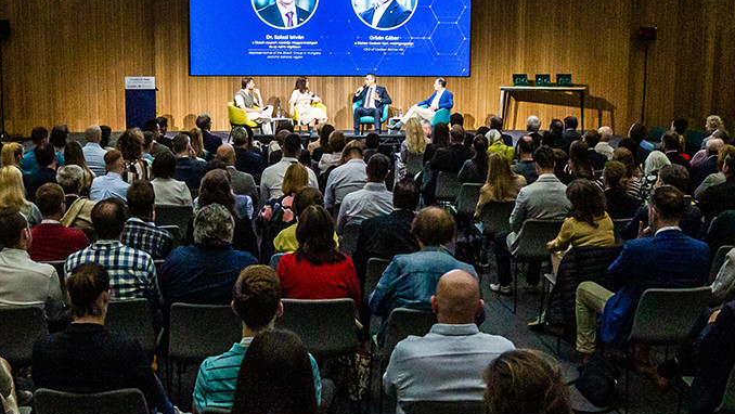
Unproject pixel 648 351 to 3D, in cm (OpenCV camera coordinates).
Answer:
(169, 87, 543)

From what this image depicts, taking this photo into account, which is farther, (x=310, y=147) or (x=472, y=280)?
(x=310, y=147)

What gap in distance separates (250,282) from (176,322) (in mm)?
1147

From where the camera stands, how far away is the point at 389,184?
9.75 meters

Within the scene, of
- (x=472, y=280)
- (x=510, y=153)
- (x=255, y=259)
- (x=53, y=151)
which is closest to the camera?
(x=472, y=280)

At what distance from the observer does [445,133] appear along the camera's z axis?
32.5 feet

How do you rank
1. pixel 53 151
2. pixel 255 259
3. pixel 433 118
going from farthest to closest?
pixel 433 118 > pixel 53 151 > pixel 255 259

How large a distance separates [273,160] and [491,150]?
257cm

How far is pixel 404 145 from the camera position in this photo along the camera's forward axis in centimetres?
1032

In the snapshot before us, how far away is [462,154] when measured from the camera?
8.90 meters

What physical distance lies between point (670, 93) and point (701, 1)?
1800 millimetres

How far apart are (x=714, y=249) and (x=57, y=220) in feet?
13.8

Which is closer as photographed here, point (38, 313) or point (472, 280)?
point (472, 280)

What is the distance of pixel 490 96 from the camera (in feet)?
54.3

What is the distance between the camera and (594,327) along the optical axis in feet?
18.0

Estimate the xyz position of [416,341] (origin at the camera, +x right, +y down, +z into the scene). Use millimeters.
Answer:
(180, 496, 3286)

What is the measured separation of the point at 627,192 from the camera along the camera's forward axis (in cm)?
668

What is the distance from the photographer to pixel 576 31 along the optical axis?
16.7m

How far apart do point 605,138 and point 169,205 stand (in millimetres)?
6006

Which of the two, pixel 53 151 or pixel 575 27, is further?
pixel 575 27

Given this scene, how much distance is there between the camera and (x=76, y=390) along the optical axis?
3207 mm

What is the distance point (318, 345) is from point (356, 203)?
2089 mm

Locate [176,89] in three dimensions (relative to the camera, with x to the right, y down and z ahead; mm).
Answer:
(-3387, -2079, 15625)
